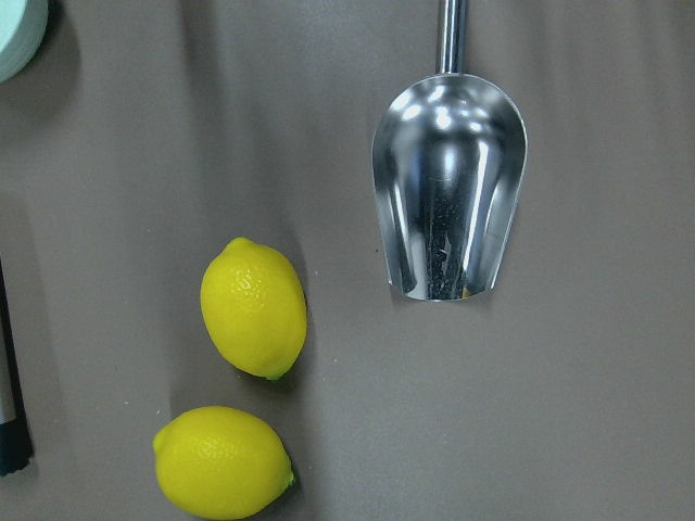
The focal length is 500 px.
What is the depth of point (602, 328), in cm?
34.9
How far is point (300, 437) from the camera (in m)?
0.359
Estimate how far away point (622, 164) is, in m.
0.347
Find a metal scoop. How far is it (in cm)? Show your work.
Location: (450, 202)
Edges: (371, 150), (527, 150)
Apparent size = 527 - 371 = 156 px
Physical size: about 9.8 cm
Depth = focal length * physical size / apparent size = 500 * 9.8 / 156 = 31.4 cm
